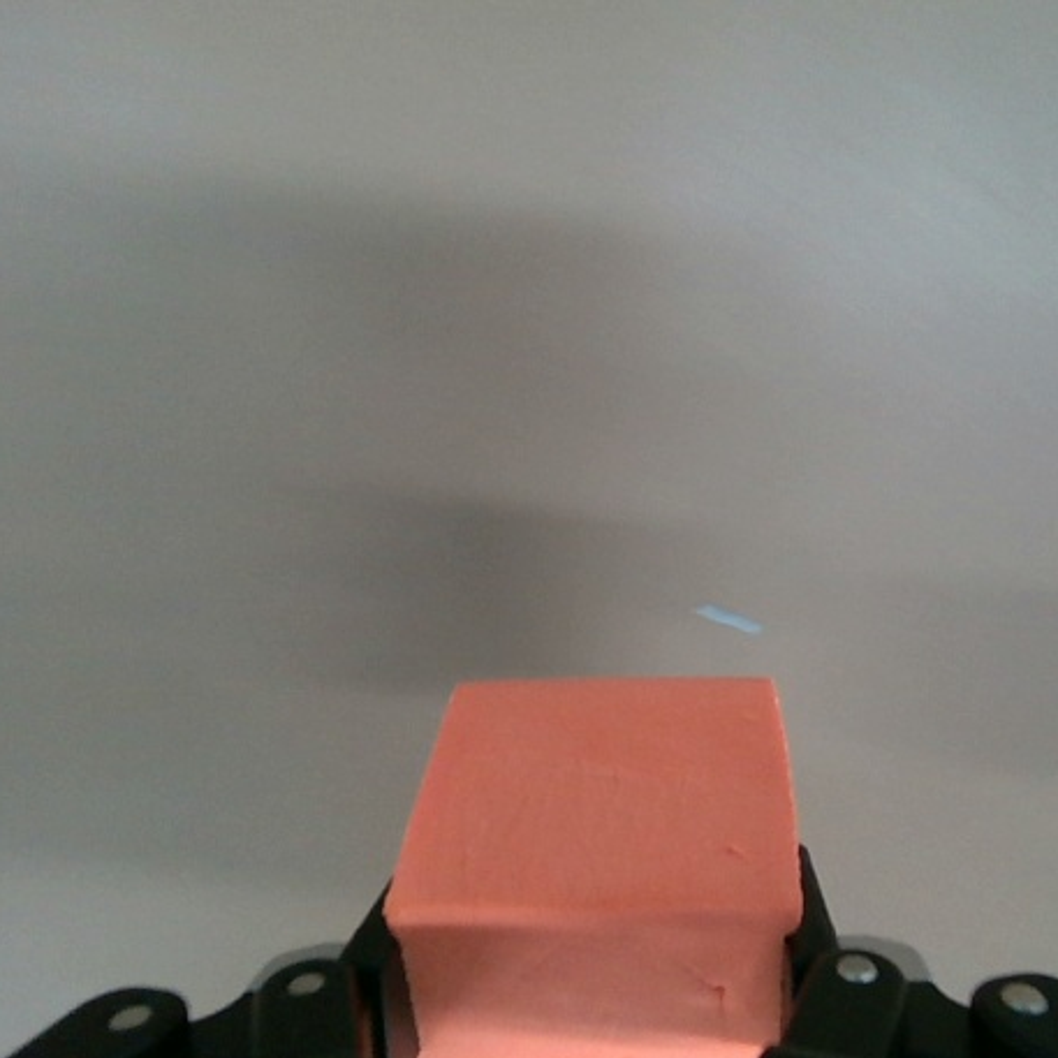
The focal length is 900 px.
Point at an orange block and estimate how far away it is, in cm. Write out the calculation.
Pixel: (596, 908)
Edge pixels: (390, 894), (799, 894)
Size in the image = 799 - 390 = 409 px
Actual size ≈ 6.0 cm
Distance from the camera = focal length * actual size / size in the image = 900 * 6.0 / 409 = 13.2 cm
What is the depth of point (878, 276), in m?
0.280
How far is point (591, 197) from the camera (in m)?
0.274
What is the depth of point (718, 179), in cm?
27.1
